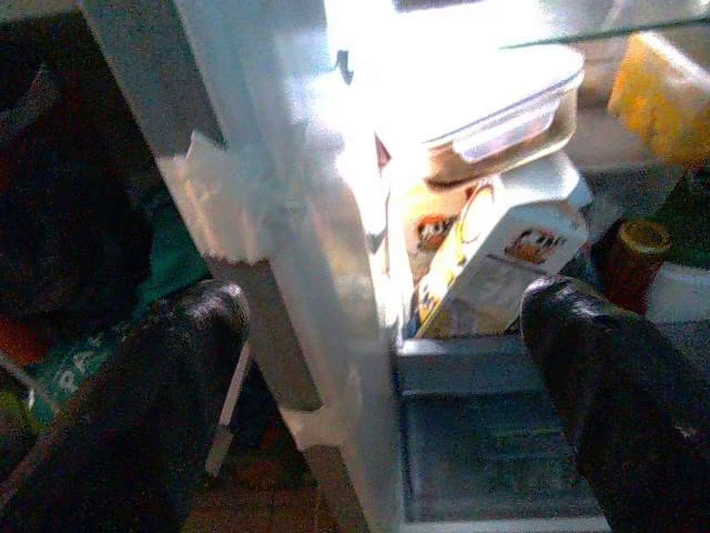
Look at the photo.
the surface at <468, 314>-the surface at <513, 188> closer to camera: the surface at <513, 188>
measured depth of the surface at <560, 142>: 31.3 centimeters
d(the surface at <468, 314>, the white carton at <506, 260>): 6.7 centimeters
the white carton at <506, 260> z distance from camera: 33.4 centimeters
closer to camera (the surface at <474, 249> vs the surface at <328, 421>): the surface at <328, 421>
